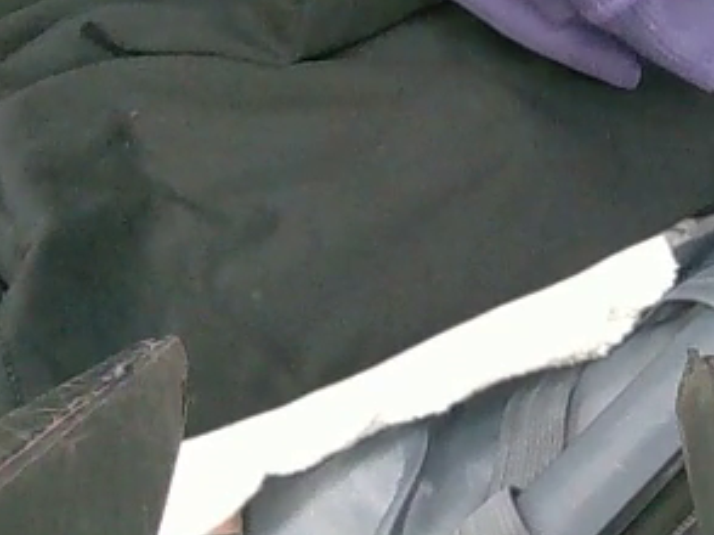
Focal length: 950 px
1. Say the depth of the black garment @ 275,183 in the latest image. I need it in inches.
10.8 in
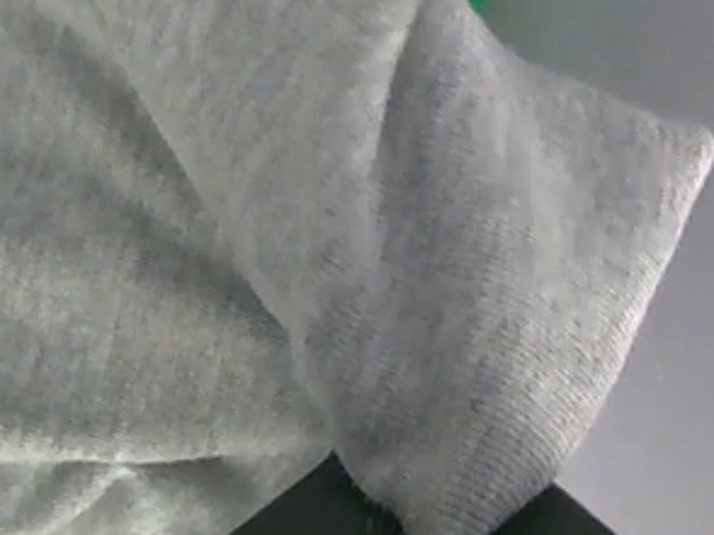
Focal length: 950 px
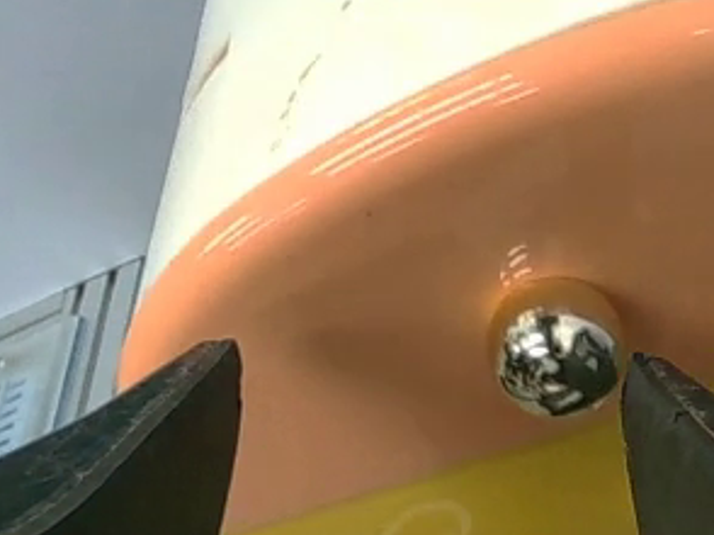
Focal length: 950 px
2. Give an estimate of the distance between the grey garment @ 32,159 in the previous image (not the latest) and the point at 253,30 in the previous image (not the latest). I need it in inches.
2.6 in
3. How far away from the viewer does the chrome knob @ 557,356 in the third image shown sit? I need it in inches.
5.9 in
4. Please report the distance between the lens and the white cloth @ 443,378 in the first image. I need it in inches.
11.3 in
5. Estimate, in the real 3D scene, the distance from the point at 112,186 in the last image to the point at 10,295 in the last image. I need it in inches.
5.5 in
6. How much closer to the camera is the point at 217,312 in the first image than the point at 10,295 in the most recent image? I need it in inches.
16.4 in
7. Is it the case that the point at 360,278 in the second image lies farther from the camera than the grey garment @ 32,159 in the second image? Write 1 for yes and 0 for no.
0
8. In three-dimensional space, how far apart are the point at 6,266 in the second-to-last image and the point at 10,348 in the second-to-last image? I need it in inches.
0.6 in
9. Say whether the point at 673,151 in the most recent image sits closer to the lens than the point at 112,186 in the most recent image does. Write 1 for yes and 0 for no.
1
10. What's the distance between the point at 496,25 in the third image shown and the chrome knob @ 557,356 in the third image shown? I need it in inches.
2.1 in
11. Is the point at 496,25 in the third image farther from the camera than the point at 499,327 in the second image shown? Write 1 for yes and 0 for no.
1
